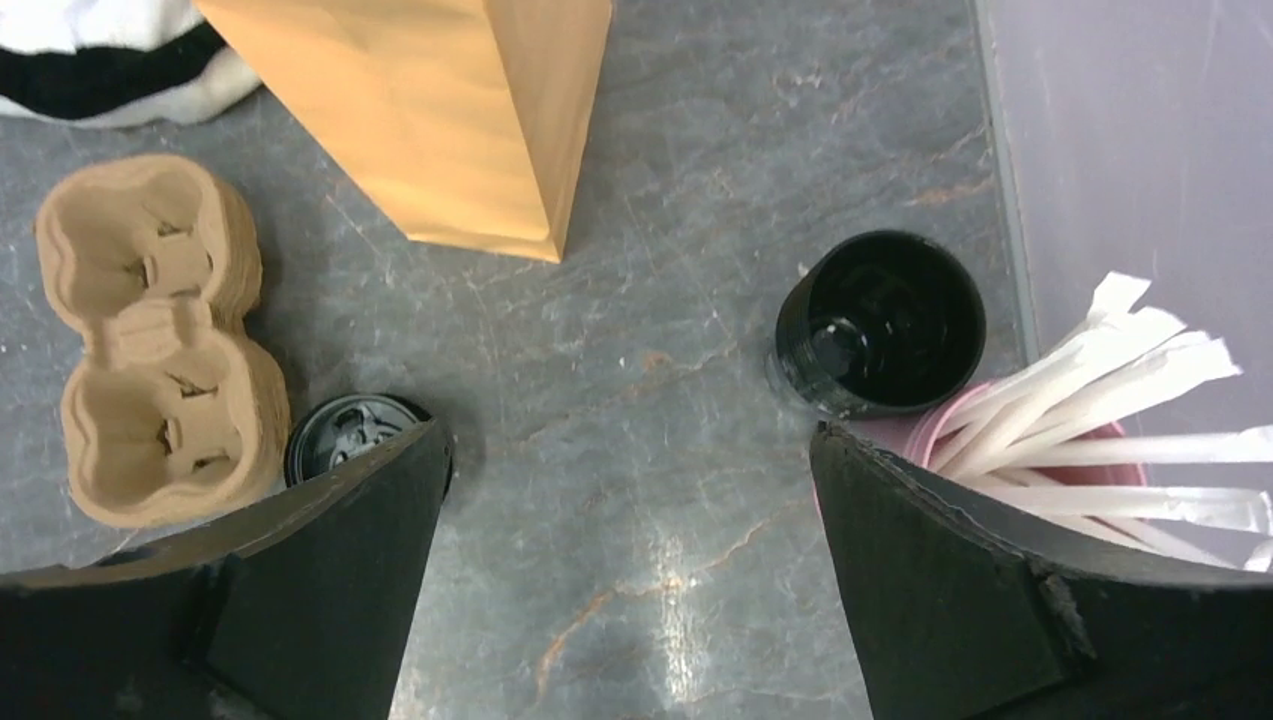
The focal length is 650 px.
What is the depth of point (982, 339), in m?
0.306
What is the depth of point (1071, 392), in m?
0.274
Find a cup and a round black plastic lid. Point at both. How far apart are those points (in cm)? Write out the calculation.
Cup: pixel (881, 318), depth ≈ 38.1 cm
Round black plastic lid: pixel (352, 423), depth ≈ 40.0 cm
Offset across the image ≈ 32.6 cm
Depth offset = 40.0 - 38.1 = 1.9 cm
Distance = sqrt(offset across the image^2 + depth offset^2) = sqrt(32.6^2 + 1.9^2) = 32.7 cm
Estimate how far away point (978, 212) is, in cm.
47.2
